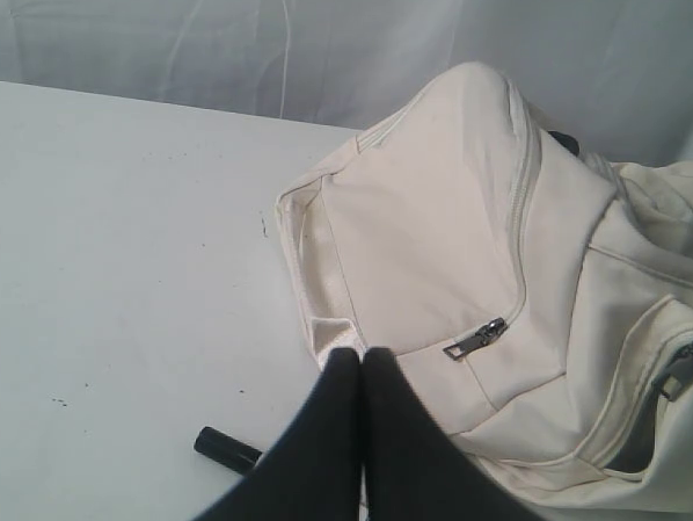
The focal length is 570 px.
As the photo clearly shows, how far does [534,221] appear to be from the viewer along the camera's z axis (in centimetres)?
26.5

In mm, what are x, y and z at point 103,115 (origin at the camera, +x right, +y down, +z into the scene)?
(-258, -154, 608)

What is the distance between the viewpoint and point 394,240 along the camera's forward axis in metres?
0.365

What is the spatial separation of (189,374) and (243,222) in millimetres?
180

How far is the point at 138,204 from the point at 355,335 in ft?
0.797

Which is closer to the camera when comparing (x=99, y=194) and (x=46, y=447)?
(x=46, y=447)

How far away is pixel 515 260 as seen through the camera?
0.941 ft

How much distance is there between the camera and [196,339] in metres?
0.354

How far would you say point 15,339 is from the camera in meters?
0.326

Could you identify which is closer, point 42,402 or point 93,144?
point 42,402

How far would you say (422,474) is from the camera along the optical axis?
0.242ft

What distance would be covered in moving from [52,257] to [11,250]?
2.7 centimetres

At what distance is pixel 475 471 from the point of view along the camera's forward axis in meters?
0.075

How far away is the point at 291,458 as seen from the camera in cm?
7.8

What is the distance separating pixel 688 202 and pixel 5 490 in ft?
1.928

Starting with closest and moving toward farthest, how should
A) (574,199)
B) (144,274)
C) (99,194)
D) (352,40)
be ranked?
(574,199) → (144,274) → (99,194) → (352,40)

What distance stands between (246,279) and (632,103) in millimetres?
716

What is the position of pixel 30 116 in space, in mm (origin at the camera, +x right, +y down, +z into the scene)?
(-314, -143, 571)

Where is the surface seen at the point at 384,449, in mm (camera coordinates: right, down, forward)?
(5, 26, 80)

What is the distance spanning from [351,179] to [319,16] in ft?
1.183

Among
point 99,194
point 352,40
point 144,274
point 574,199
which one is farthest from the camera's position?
point 352,40

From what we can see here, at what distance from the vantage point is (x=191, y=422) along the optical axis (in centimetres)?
30.3

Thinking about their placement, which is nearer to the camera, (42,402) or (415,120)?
(42,402)
